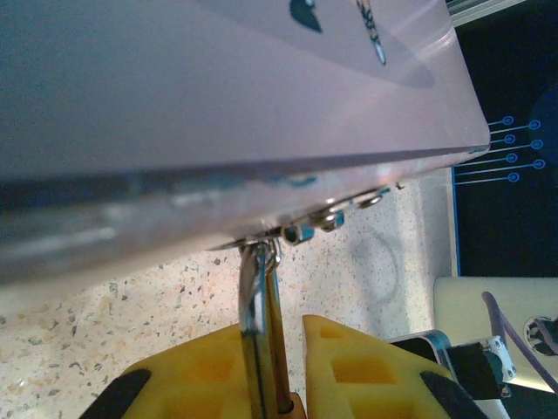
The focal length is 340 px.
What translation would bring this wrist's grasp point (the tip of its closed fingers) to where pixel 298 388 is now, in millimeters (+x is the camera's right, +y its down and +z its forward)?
(11, 75, 112)

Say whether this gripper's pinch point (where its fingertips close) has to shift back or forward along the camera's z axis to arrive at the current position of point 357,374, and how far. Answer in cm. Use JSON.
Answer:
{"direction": "back", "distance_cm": 2.3}

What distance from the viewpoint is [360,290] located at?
0.283 meters

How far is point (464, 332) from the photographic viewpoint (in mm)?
420

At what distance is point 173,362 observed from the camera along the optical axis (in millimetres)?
65

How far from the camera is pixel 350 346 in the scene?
0.071 meters

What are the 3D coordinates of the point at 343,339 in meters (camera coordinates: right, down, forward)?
(0.014, 0.029, 0.074)

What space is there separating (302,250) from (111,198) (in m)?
0.191

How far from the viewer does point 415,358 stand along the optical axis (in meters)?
0.067

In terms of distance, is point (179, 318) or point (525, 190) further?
point (525, 190)

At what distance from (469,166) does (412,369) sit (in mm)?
703

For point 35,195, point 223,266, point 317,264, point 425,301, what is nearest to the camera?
point 35,195

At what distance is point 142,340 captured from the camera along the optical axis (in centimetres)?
13.1

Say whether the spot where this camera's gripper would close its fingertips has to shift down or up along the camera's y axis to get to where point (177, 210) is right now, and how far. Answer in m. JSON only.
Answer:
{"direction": "up", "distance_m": 0.034}

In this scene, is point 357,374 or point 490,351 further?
point 490,351

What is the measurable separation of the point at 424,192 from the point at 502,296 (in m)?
0.156

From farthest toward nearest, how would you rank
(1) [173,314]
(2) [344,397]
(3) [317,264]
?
(3) [317,264]
(1) [173,314]
(2) [344,397]

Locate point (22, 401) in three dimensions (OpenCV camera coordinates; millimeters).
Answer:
(-76, 57, 100)

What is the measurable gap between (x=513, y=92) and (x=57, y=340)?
0.782 meters

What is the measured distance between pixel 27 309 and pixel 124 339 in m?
0.035

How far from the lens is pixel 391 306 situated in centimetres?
33.2

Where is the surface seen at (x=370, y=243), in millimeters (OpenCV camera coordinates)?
(83, 32, 307)

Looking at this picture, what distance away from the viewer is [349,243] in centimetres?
27.3

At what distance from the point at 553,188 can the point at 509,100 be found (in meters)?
0.185

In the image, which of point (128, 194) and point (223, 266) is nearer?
point (128, 194)

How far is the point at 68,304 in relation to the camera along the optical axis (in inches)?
4.40

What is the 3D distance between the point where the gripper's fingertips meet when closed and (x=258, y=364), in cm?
3.6
